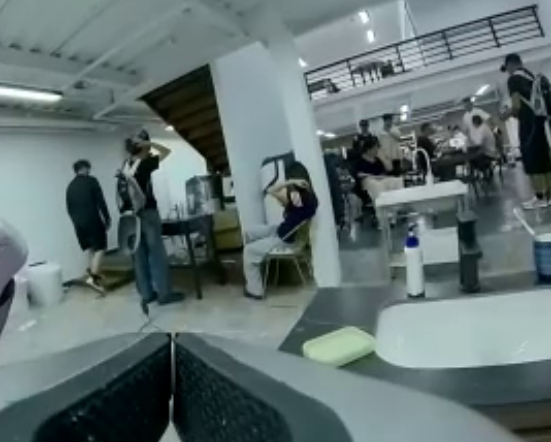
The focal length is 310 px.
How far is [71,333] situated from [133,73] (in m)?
3.27

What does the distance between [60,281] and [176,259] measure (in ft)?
5.29

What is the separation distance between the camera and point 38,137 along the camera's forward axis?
3595 millimetres

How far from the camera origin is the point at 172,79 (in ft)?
11.40

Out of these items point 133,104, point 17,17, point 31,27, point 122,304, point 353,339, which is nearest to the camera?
point 353,339

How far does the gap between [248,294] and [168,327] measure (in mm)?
887

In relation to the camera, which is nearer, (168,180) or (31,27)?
(31,27)

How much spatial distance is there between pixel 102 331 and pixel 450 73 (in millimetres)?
7977

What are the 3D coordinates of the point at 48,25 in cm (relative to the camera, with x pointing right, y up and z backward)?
(-194.7, 177.3, -194.7)

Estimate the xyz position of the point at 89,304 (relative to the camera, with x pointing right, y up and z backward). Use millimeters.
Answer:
(-2119, -1064, -3206)

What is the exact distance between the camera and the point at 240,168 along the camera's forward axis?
354.6 centimetres

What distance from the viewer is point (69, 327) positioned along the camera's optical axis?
8.523 ft

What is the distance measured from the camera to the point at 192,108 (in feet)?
14.43

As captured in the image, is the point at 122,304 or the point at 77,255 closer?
the point at 122,304

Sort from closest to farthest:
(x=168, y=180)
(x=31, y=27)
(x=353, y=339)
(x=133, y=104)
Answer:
(x=353, y=339), (x=31, y=27), (x=133, y=104), (x=168, y=180)

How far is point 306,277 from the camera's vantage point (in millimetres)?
3337

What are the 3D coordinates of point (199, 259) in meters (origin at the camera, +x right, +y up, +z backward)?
(-0.895, -0.473, -3.683)

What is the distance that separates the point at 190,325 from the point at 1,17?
3.17m

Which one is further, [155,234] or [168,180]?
[168,180]

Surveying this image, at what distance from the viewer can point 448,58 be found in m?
6.31

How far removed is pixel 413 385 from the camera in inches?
18.58

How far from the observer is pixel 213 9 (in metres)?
2.42

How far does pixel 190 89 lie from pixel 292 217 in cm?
264.4
